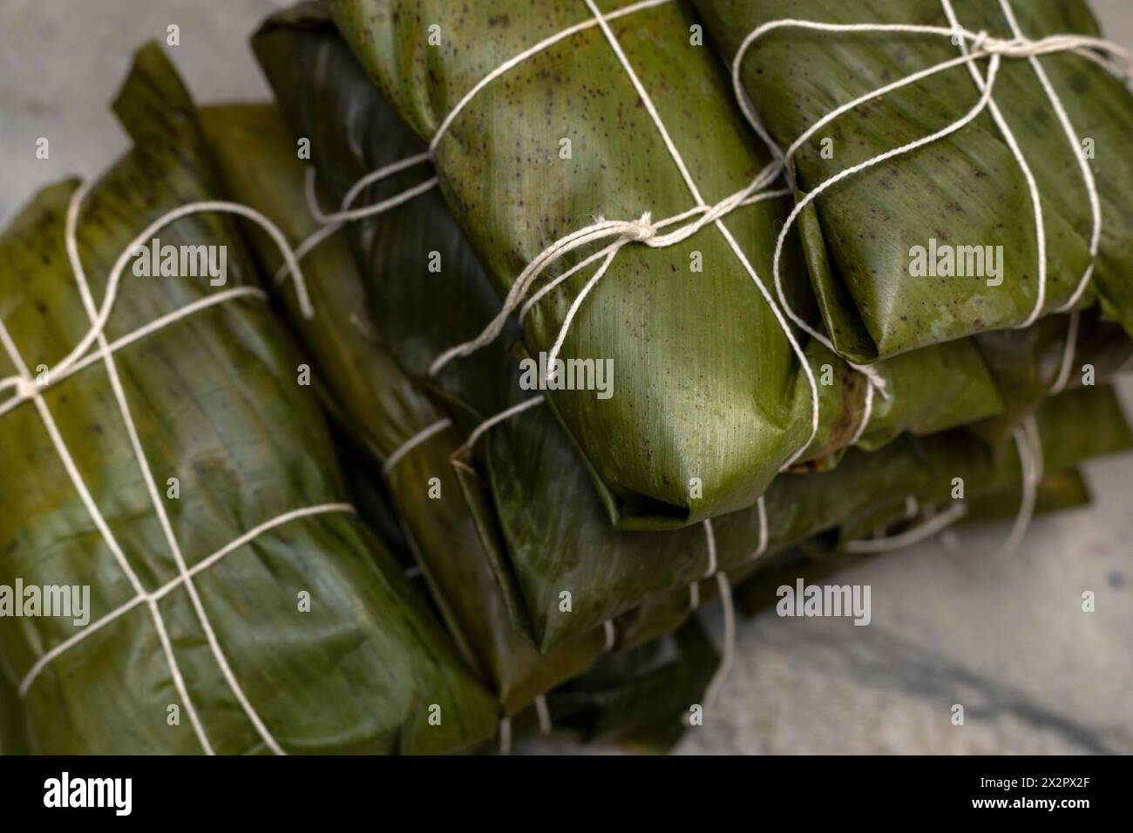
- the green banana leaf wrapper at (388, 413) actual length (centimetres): 18.0
